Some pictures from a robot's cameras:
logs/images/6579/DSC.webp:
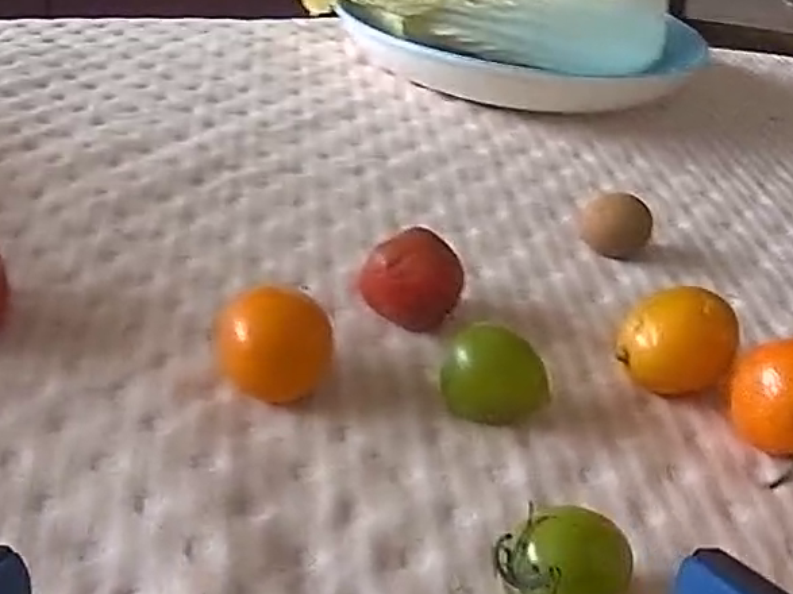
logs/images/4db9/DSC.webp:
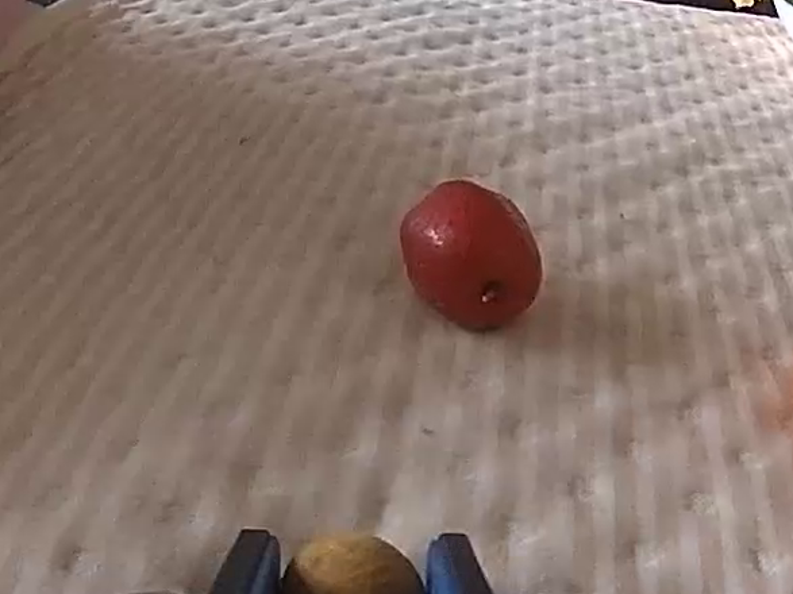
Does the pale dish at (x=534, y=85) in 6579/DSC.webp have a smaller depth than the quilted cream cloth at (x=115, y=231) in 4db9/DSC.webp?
no
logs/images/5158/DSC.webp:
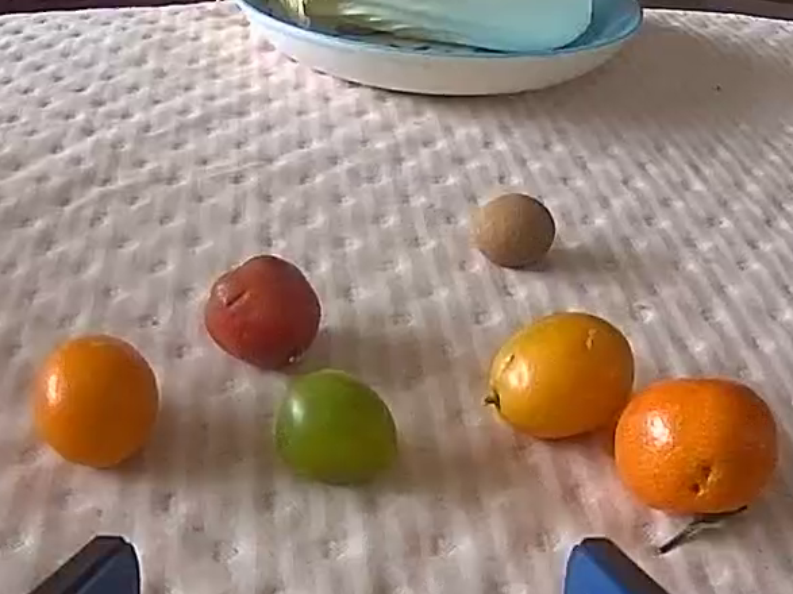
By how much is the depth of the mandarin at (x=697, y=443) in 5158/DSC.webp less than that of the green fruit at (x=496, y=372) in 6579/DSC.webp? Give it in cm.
4.9 centimeters
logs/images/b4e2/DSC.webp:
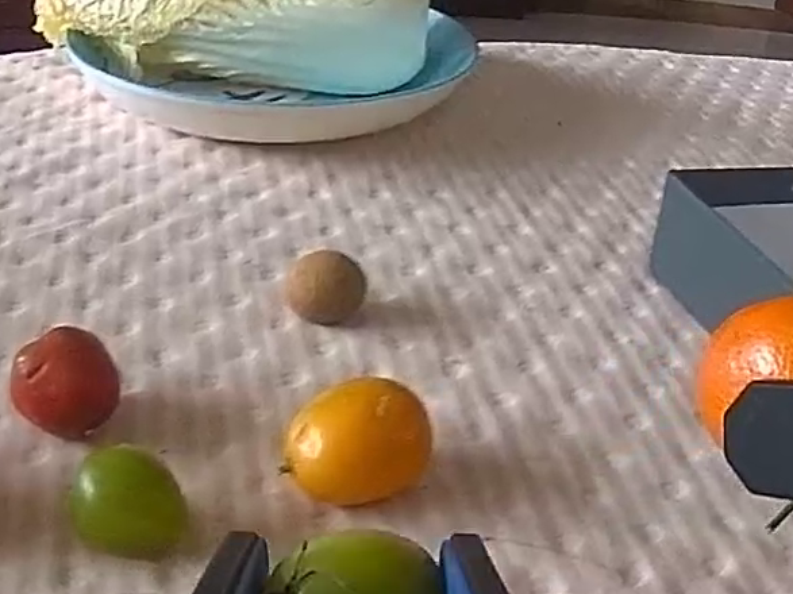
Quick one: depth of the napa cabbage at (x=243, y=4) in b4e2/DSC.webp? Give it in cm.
roughly 44.4 centimeters
